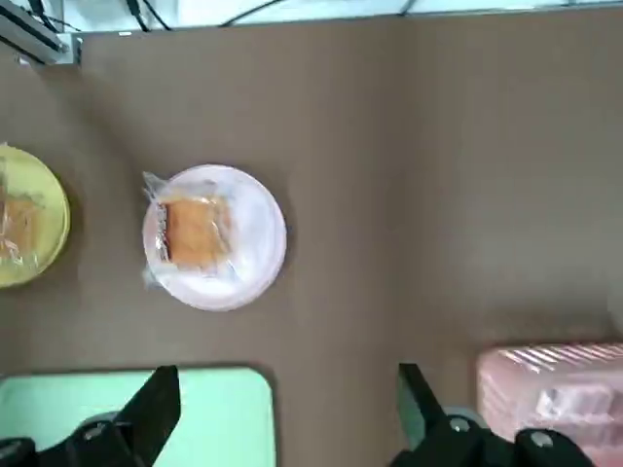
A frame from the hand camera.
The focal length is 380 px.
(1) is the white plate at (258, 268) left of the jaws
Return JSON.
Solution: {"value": true}
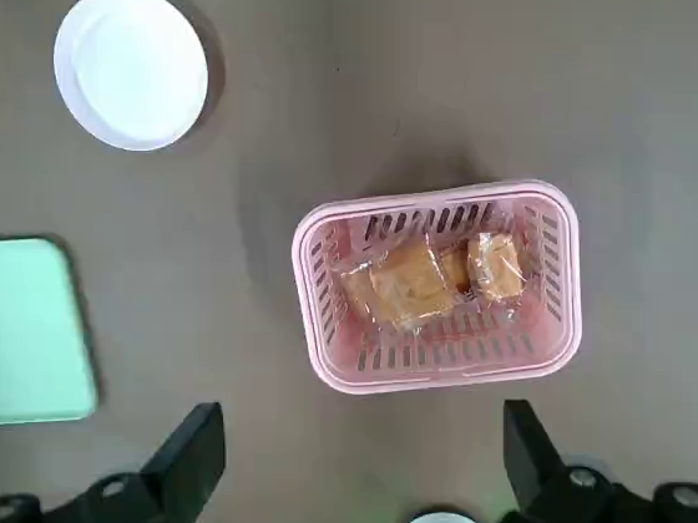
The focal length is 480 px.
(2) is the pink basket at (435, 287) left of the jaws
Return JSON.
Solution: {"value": false}
